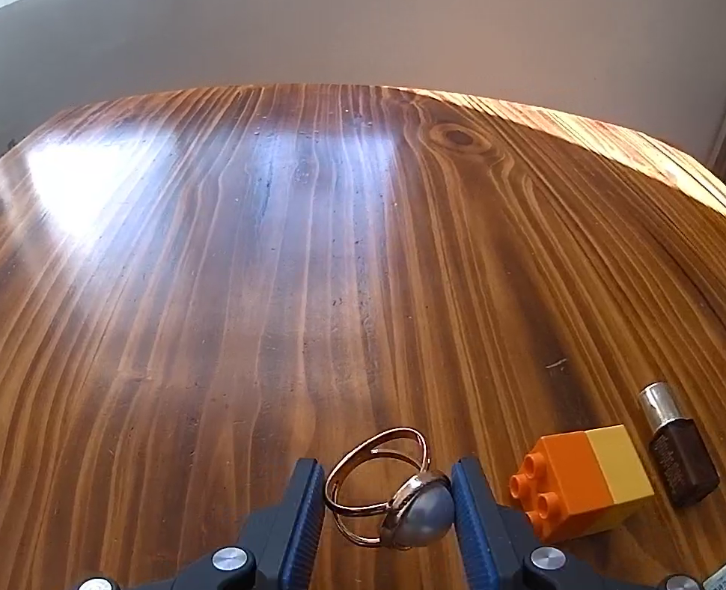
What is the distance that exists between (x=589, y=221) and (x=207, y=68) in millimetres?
1022

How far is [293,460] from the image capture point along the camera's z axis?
169 mm

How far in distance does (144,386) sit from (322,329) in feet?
0.30

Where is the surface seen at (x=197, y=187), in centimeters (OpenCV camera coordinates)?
(-12.7, -8.5, 33.4)

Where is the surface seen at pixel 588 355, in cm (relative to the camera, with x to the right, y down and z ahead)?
(12.0, 3.0, 22.3)

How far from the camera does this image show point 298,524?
88 millimetres

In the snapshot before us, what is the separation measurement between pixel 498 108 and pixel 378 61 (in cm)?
59.7

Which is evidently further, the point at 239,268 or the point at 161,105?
the point at 161,105

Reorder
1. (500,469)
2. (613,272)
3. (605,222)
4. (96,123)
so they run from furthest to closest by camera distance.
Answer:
1. (96,123)
2. (605,222)
3. (613,272)
4. (500,469)

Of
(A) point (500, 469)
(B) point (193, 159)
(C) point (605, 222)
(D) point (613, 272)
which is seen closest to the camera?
(A) point (500, 469)

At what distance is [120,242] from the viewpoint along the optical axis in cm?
27.6

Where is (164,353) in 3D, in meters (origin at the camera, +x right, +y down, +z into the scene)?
(-0.096, 0.026, 0.206)

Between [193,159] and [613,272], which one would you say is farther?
[193,159]

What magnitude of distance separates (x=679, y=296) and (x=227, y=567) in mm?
332

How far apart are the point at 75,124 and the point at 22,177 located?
0.15m

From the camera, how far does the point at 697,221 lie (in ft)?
1.28

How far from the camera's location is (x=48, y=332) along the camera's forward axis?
21.1 cm

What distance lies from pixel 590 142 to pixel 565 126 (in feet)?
0.17

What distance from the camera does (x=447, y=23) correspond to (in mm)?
979

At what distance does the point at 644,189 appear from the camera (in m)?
0.42

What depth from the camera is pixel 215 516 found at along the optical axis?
148mm

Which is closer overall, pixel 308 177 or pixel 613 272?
pixel 613 272

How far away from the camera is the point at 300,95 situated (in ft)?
1.75
